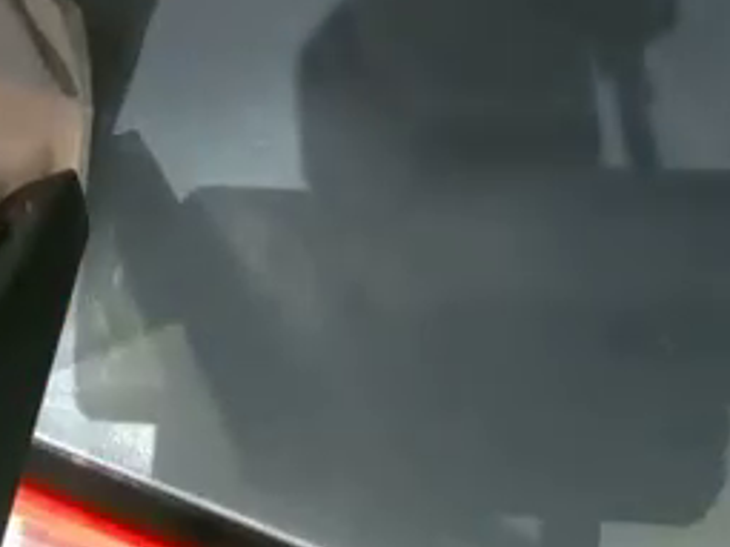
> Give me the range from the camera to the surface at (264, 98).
Depth: 15.2 centimeters.
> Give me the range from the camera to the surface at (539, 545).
Depth: 15.1 centimeters.
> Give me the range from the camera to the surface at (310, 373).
Depth: 15.3 centimeters.
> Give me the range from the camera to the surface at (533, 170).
Depth: 14.9 centimeters.
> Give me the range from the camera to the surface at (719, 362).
Depth: 14.8 centimeters.
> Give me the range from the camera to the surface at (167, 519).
Depth: 15.8 centimeters.
